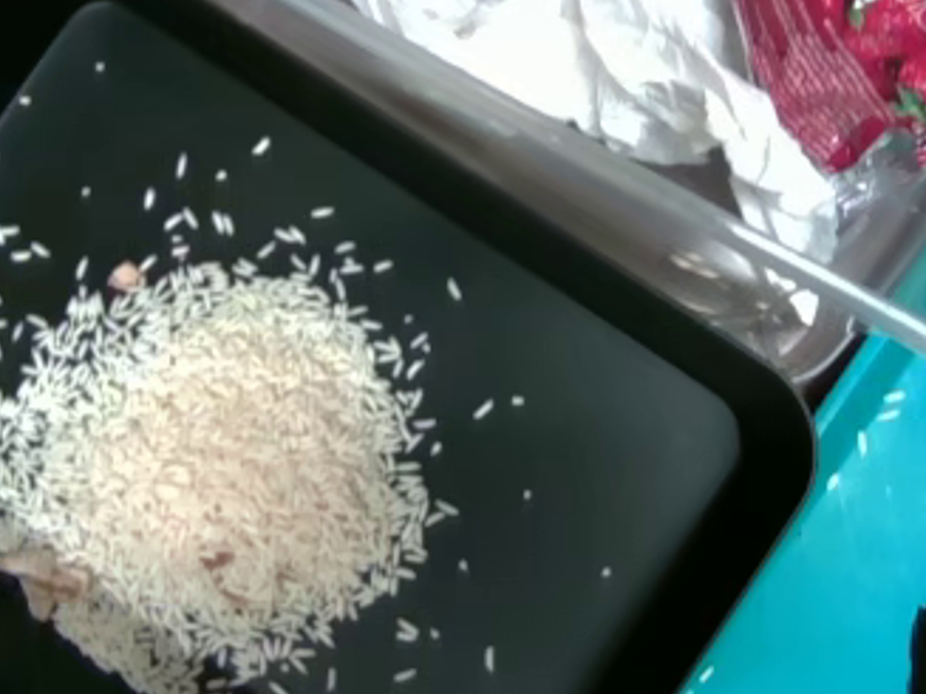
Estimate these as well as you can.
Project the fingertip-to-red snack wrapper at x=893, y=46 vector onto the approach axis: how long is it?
approx. 5.6 inches
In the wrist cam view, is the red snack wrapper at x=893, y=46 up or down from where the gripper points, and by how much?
up by 1.3 inches
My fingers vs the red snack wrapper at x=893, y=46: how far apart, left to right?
right by 3.7 inches
